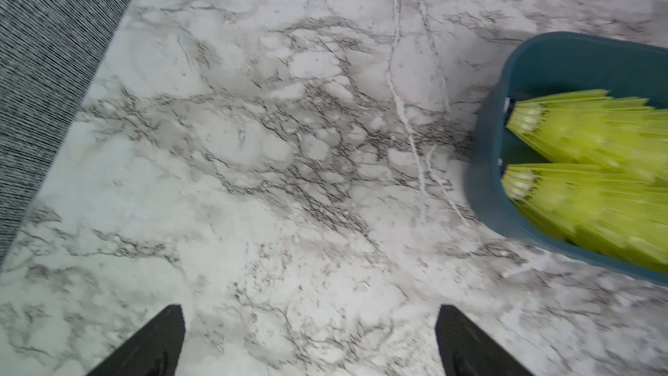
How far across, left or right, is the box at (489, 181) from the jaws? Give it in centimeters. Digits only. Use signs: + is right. 13.4
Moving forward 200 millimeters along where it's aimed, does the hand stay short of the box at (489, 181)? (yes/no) no
